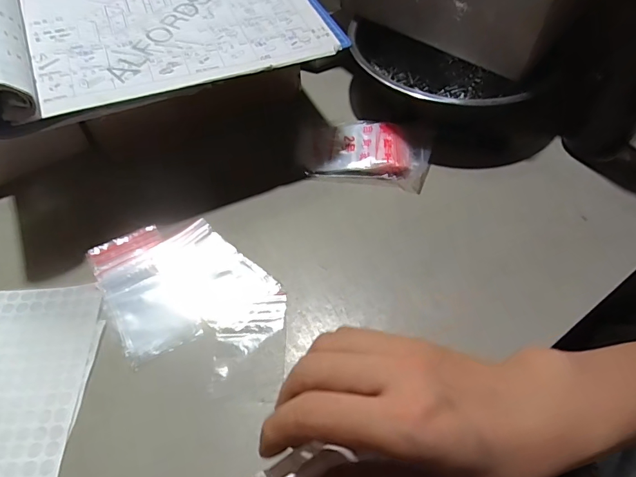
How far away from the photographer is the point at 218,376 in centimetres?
33.0

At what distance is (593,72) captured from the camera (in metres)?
0.446

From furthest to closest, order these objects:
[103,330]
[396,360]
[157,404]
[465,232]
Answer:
1. [465,232]
2. [103,330]
3. [157,404]
4. [396,360]

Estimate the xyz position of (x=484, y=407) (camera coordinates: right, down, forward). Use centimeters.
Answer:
(7.5, 7.6, 18.8)

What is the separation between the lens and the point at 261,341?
347mm

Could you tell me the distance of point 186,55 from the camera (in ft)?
1.253

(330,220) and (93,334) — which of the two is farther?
(330,220)

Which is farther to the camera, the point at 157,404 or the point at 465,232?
the point at 465,232

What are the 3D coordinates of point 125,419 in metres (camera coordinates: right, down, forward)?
(-0.145, 0.137, 0.313)

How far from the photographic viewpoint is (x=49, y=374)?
0.332 m

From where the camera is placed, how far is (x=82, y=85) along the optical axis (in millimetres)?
350

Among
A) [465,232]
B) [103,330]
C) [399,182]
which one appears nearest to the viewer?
[103,330]

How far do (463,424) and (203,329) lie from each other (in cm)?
23.7

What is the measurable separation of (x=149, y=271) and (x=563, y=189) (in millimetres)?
426

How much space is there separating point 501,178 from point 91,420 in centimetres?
44.5

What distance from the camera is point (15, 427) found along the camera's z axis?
0.311m

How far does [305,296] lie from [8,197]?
346 millimetres

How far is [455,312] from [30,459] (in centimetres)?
34.4

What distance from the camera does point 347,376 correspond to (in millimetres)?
196

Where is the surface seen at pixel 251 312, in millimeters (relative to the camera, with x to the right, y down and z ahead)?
(-58, 64, 363)

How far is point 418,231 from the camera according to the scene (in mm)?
408

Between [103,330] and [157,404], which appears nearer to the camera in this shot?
[157,404]

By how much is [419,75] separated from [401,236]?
10.22 inches
